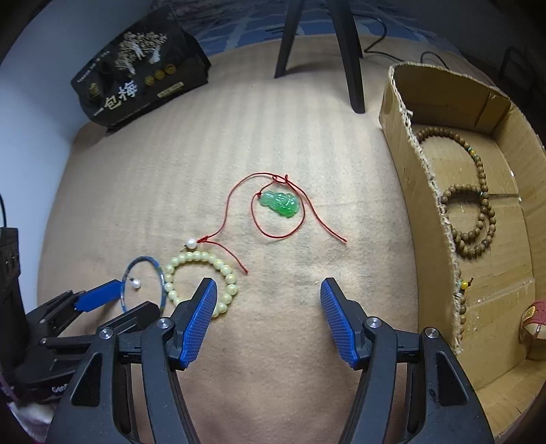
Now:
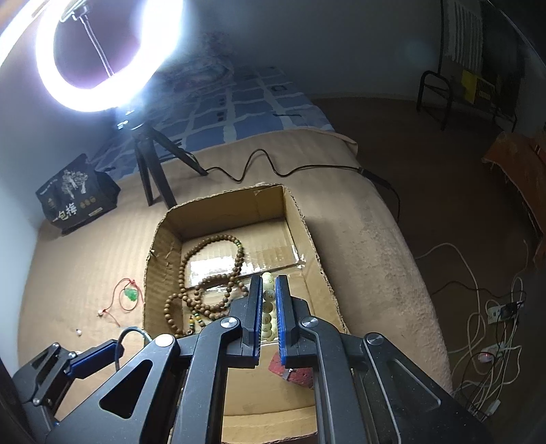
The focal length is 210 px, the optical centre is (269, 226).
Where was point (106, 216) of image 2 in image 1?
[190, 95]
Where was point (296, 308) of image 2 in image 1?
on the gripper
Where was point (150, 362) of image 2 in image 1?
on the gripper
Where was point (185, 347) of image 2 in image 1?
on the gripper
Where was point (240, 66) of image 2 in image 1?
out of view
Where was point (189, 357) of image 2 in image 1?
on the gripper
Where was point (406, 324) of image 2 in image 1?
out of view
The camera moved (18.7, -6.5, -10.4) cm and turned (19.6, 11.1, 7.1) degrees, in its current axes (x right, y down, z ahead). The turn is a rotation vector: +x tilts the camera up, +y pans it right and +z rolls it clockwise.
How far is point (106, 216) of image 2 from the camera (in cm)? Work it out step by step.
Same point in image 1: (190, 95)
Lens distortion: too large to triangulate
Depth ≈ 37.9 cm
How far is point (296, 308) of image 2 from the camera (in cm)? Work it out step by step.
Same point in image 1: it moves with the camera, so can't triangulate
Depth ≈ 9.2 cm
